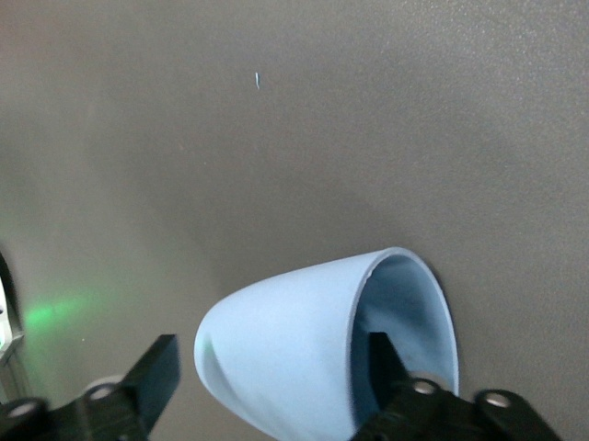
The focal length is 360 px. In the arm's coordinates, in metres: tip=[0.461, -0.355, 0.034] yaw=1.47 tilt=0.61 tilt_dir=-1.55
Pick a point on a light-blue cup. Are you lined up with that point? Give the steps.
Light-blue cup: at (304, 353)
Where the gripper would land if lowered vertically: (274, 359)
Error right in the image ~ 0.035 m
Error up in the image ~ 0.025 m
Image right, in the arm's axes = (cos(yaw), sin(yaw)) = (cos(1.47), sin(1.47)) = (0.101, 0.995)
Image up, in the arm's axes = (-sin(yaw), cos(yaw)) = (-0.995, 0.101)
Move = error right * image right + error up * image up = 0.035 * (0.101, 0.995) + 0.025 * (-0.995, 0.101) = (-0.021, 0.037) m
New position = tip + move = (0.461, -0.355) + (-0.021, 0.037) = (0.440, -0.318) m
Length of the move = sqrt((-0.021)**2 + 0.037**2) = 0.043 m
Lined up (within 0.02 m)? 0.043 >= 0.02, so no
